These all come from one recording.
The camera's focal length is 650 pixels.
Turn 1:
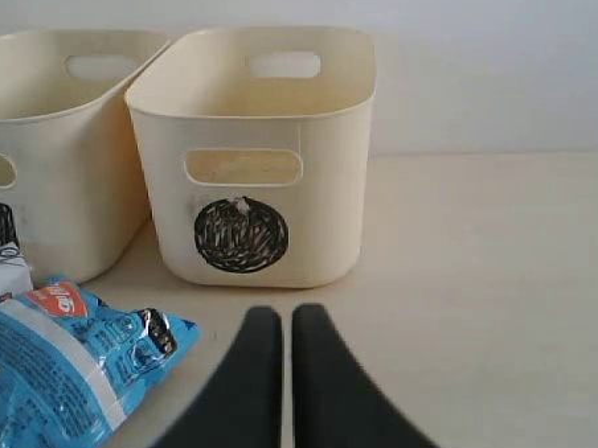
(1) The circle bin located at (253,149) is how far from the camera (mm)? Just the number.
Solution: 423
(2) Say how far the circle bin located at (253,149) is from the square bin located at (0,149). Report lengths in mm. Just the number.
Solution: 166
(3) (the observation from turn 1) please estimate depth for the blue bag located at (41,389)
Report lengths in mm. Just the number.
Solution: 337
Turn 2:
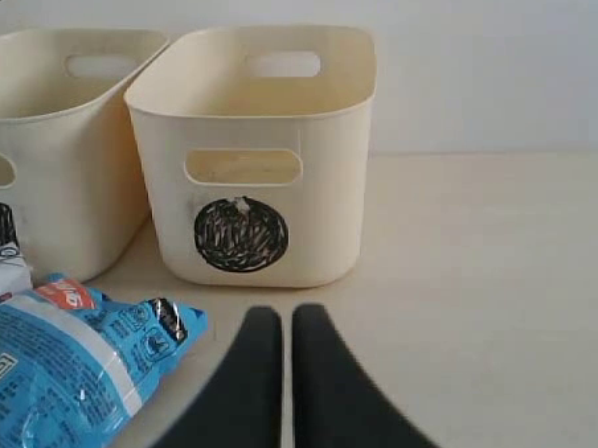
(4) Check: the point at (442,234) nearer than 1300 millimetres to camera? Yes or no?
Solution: Yes.
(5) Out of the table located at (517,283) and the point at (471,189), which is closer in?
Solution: table located at (517,283)
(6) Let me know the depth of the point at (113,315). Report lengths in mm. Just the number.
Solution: 381
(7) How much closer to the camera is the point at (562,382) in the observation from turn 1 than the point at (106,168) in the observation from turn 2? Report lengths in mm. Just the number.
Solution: 75
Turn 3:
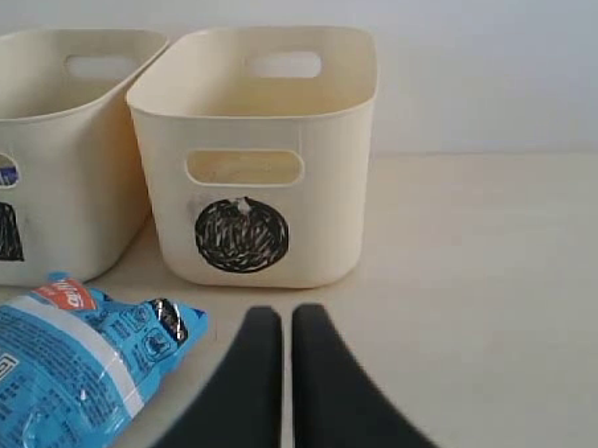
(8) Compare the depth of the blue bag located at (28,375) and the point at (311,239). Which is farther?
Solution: point at (311,239)
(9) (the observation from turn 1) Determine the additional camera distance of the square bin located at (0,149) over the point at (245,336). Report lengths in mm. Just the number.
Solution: 322
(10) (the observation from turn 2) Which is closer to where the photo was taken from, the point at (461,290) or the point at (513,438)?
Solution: point at (513,438)
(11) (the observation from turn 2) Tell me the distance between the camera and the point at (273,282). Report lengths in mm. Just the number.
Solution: 487
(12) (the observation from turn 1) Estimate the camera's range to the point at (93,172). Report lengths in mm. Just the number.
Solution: 467
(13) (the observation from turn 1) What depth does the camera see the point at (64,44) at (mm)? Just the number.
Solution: 636
